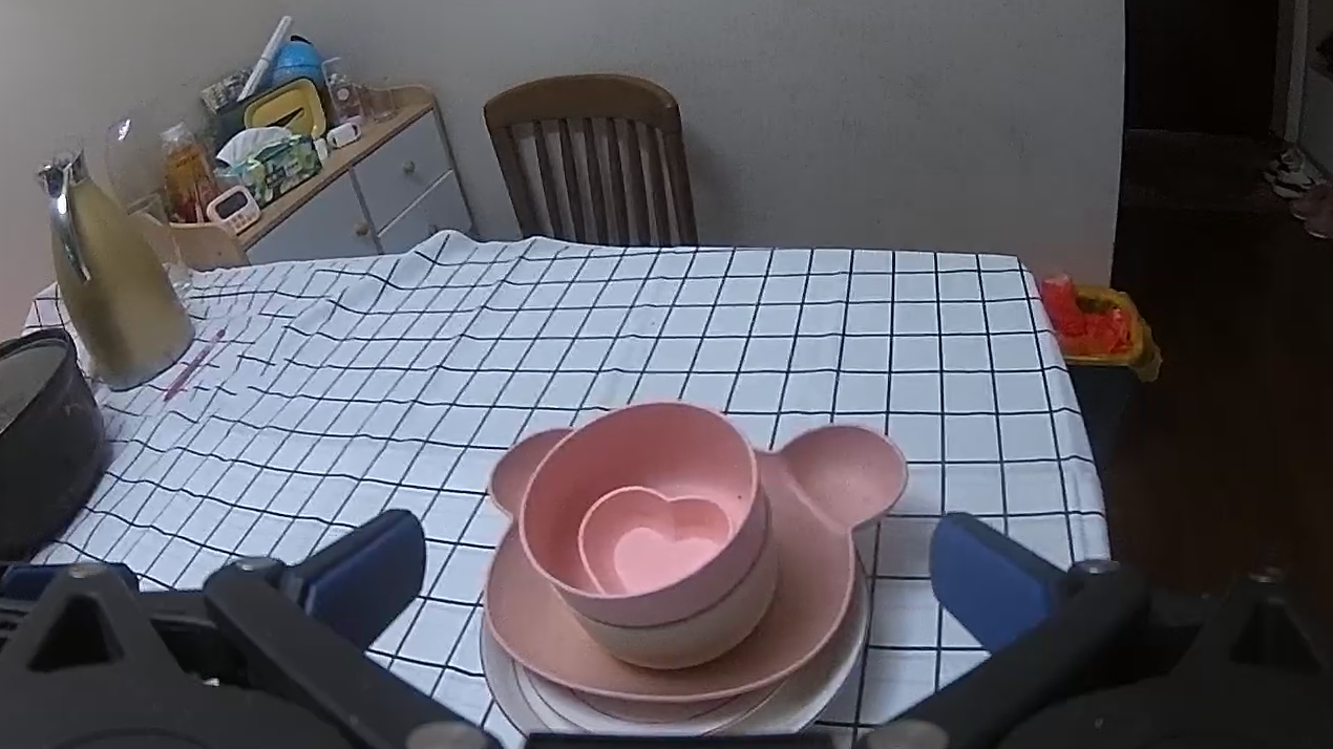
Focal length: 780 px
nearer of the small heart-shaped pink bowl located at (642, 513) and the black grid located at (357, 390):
The small heart-shaped pink bowl.
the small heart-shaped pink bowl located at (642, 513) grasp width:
4 in.
